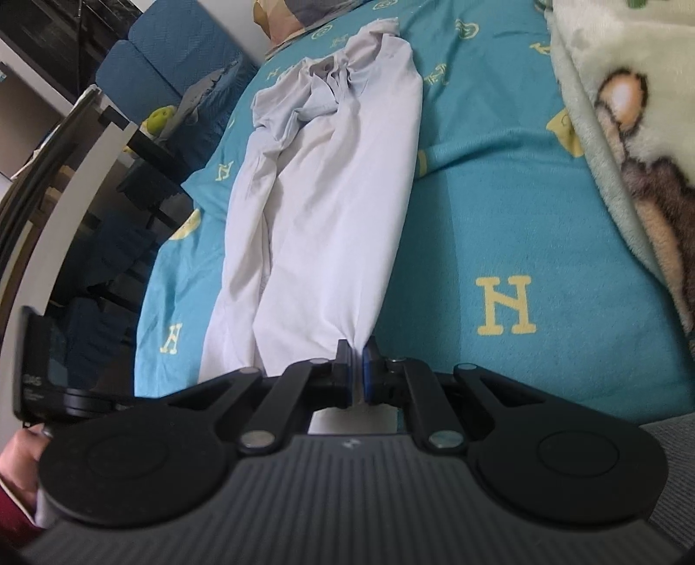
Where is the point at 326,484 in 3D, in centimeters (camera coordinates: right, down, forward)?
(-0.4, 3.5, 4.5)

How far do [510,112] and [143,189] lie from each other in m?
1.461

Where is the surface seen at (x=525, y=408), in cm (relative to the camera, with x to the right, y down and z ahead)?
(3.9, 3.1, 6.1)

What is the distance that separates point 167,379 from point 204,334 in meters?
0.099

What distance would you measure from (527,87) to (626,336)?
32.3cm

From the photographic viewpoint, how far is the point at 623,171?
0.141 metres

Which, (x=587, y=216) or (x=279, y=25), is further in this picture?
(x=279, y=25)

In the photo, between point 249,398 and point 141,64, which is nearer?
point 249,398

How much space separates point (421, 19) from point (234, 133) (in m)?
0.475

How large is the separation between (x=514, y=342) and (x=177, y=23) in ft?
5.319

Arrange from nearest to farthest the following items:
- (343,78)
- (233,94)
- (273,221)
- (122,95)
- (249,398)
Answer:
(249,398) → (273,221) → (343,78) → (233,94) → (122,95)

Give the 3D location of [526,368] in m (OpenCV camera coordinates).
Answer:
(0.117, 0.065, 0.188)

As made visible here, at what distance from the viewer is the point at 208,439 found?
0.174ft

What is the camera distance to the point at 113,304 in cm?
103.8

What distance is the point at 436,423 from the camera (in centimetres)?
6.2

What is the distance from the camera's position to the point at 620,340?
0.163 metres

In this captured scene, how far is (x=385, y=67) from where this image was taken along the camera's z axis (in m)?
0.421

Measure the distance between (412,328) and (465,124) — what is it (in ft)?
0.779

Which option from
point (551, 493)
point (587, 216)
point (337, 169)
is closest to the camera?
point (551, 493)

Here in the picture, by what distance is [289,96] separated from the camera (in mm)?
529

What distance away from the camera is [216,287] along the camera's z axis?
39.0 centimetres

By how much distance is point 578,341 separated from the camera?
0.583 feet

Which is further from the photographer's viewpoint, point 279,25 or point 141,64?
point 141,64
